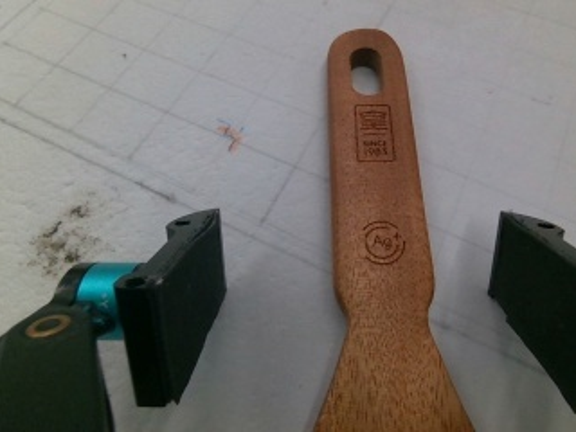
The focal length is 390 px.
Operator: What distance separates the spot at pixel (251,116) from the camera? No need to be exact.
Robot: I'd say 129 mm.
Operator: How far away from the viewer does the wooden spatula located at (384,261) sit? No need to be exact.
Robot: It's roughly 96 mm from the lens.
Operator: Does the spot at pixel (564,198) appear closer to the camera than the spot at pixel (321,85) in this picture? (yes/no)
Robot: Yes
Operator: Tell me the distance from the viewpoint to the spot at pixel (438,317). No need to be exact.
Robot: Its depth is about 98 mm.
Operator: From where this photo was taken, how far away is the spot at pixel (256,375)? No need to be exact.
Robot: Roughly 96 mm.
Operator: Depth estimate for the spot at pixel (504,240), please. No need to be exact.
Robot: 83 mm.
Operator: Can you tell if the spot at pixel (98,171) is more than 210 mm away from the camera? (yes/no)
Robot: No
